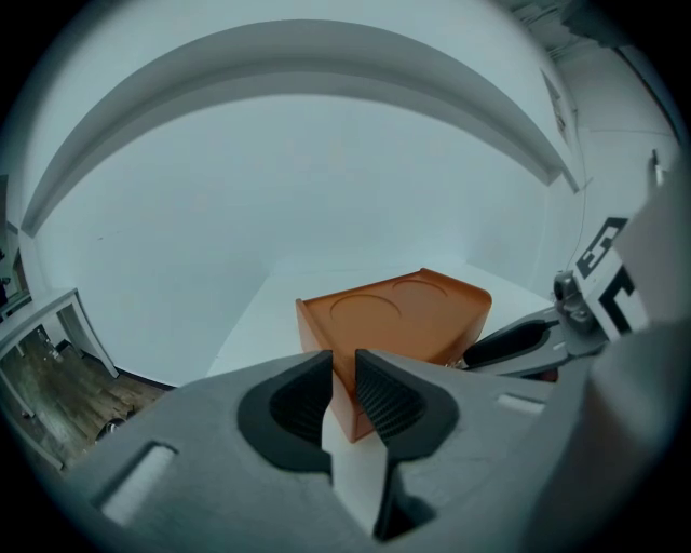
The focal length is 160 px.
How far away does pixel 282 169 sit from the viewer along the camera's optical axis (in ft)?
1.345

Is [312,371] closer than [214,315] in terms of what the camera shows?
Yes

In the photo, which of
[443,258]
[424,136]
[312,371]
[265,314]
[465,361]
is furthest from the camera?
[443,258]

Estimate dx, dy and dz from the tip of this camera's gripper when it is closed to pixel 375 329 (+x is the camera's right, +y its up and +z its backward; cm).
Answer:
(1.9, 0.1, -3.6)

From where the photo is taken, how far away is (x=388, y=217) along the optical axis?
521mm

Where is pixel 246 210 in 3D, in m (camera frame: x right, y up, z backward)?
(-0.299, 0.192, -0.429)

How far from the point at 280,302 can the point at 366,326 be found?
0.856 feet

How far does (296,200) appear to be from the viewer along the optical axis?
1.478 ft

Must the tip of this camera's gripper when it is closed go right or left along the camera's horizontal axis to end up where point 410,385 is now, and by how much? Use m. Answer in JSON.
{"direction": "right", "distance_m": 0.019}

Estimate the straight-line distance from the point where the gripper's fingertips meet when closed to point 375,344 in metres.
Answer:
0.031

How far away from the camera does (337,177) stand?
1.473 ft

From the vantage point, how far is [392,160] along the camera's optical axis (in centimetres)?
45.5

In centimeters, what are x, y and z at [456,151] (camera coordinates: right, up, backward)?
(42.7, 47.4, -47.0)

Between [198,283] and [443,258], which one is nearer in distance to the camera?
[198,283]

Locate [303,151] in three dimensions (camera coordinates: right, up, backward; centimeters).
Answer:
(-12.3, 35.8, -40.4)

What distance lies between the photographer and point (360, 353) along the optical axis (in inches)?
3.72

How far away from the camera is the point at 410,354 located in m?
0.126

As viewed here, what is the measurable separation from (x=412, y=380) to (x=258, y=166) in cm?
56.7

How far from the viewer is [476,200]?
0.554 metres

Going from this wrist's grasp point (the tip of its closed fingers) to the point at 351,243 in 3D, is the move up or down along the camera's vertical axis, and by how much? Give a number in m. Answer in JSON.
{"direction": "up", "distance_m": 0.153}

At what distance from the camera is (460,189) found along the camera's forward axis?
52.7 cm

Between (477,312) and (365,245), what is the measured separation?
41.3cm

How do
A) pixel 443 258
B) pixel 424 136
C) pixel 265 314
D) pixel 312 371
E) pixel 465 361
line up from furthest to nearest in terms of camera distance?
1. pixel 443 258
2. pixel 424 136
3. pixel 265 314
4. pixel 465 361
5. pixel 312 371

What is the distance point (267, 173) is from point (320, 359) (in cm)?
51.5

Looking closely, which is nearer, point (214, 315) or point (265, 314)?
point (265, 314)

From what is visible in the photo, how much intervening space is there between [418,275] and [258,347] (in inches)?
11.22

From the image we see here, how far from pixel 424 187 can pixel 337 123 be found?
0.358 metres
